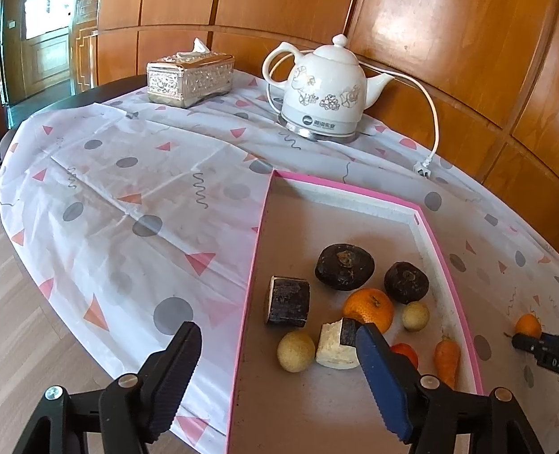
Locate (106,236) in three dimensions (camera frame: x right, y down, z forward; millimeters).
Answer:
(-162, 5, 222)

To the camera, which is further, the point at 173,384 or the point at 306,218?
the point at 306,218

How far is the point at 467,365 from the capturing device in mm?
163

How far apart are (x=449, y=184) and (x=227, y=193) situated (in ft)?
1.401

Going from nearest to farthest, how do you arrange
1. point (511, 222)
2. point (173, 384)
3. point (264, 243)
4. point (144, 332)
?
1. point (173, 384)
2. point (144, 332)
3. point (264, 243)
4. point (511, 222)

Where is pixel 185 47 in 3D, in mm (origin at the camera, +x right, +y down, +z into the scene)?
(-277, -553, 667)

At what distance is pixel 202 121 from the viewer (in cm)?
43.7

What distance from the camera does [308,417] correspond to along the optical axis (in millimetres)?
144

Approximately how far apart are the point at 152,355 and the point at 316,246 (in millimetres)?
198

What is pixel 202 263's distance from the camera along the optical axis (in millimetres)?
222

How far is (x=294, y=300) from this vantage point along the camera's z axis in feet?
0.567

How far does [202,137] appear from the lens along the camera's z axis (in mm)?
382

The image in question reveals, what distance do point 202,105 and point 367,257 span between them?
459 mm

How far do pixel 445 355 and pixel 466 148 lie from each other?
467mm

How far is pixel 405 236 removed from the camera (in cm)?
30.1

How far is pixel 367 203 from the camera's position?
1.023 feet

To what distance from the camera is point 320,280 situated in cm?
22.9

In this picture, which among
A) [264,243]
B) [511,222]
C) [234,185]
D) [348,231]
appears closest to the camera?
[264,243]

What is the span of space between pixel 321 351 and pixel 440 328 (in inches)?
5.28

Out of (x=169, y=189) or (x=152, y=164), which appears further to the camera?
(x=152, y=164)

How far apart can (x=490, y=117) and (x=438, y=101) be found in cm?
11.7

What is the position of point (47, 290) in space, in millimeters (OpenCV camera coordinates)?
(-223, 54, 188)

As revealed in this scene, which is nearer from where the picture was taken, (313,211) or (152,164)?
(313,211)
